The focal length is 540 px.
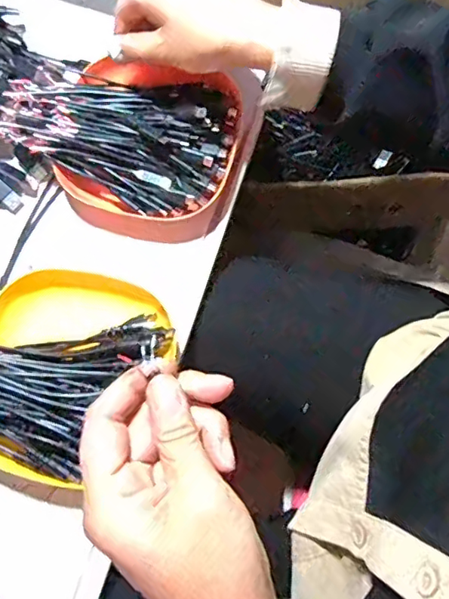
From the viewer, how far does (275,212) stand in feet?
1.81

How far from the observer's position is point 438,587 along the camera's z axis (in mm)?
253

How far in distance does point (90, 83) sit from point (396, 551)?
0.37m

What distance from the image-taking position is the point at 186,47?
0.33m

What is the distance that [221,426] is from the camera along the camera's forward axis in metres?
0.29

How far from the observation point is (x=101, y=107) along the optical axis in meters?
0.40

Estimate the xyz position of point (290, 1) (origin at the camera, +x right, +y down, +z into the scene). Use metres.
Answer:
(0.043, -0.196, 0.328)

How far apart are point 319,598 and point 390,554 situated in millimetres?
90

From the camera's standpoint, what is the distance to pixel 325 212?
1.792ft

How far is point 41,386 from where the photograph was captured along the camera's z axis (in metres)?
0.38

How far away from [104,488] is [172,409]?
44 millimetres

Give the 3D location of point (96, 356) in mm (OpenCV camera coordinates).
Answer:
(-92, 36, 396)

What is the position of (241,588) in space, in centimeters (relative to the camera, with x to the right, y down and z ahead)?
(0.7, 12.0, 25.9)

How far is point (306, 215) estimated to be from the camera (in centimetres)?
55.0

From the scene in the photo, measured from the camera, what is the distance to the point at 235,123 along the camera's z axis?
1.350 feet
